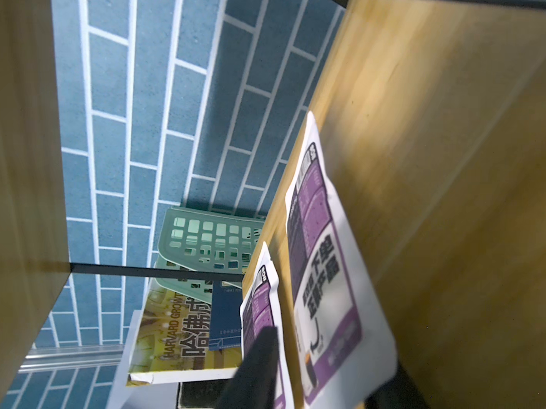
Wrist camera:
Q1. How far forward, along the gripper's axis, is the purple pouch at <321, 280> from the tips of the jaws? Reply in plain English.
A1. 1.0cm in the pointing direction.

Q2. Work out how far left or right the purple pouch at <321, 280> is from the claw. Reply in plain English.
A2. Just about 0.3cm to the right.

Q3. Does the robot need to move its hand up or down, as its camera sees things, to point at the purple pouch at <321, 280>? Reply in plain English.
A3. Up from the camera's view.

